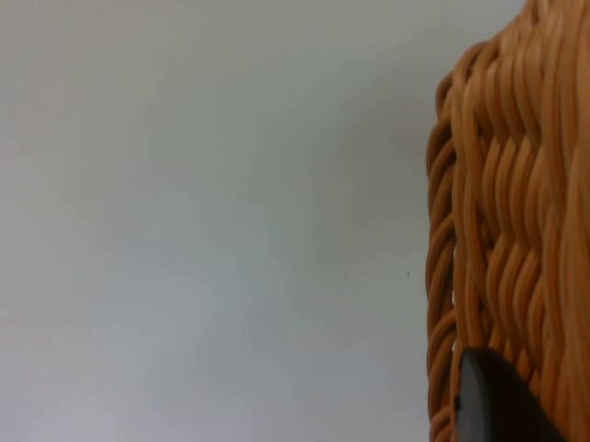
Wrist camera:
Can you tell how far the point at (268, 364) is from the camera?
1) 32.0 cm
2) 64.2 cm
1
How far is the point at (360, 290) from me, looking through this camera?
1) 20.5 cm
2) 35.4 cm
2
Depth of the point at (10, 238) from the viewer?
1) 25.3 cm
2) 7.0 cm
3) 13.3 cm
1
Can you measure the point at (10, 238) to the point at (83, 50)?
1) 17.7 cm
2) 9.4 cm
2
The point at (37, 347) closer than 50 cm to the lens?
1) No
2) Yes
2
